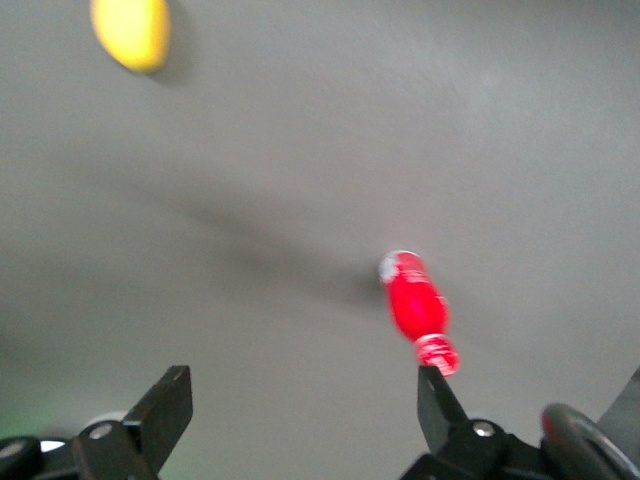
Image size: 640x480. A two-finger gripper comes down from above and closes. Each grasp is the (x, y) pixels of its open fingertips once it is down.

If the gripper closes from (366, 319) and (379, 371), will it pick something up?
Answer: No

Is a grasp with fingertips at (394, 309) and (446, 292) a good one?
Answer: No

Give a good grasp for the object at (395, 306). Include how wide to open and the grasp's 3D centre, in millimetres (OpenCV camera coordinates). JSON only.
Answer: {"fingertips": [[397, 335], [464, 336]], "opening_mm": 53, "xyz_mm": [85, 77, 306]}

